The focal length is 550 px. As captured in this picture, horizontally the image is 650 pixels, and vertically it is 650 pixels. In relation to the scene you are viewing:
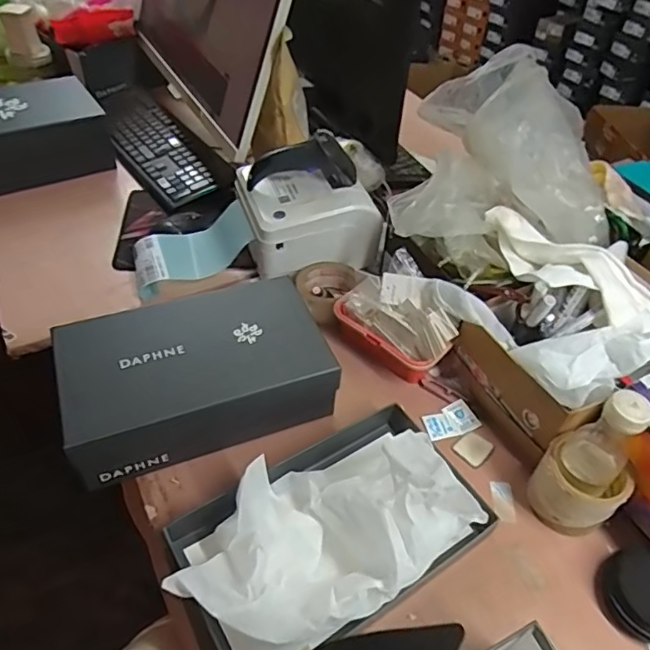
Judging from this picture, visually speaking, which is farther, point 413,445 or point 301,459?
point 301,459

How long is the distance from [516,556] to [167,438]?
1.306 ft

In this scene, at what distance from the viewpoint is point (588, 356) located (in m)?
0.589

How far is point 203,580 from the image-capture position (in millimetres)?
506

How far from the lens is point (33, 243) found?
34.83 inches

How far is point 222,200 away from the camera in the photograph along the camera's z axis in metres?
0.936

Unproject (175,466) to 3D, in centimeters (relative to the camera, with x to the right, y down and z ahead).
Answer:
(-17.3, 16.4, 64.7)

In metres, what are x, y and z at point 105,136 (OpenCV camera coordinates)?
(-0.402, -0.346, 1.032)

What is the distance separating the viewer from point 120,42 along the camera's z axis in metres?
1.145

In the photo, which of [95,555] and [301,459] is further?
[95,555]

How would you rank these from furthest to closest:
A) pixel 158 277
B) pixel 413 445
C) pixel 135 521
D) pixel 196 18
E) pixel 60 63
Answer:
pixel 60 63 > pixel 196 18 > pixel 158 277 > pixel 135 521 > pixel 413 445

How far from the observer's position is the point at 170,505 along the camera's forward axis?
0.618 metres

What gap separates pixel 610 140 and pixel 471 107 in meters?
1.381

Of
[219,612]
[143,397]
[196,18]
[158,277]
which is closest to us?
[219,612]

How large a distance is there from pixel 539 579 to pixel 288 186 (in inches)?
24.70

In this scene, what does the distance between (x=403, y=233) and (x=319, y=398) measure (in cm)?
24.8

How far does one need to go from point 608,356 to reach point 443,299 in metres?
0.208

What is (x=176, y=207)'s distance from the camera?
3.215 ft

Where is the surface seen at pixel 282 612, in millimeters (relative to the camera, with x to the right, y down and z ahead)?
(-38, 262, 503)

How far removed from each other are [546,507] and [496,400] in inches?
5.67

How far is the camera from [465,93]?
0.815 meters

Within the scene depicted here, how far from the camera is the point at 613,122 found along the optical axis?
2.008 meters

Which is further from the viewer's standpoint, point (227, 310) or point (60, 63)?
point (60, 63)
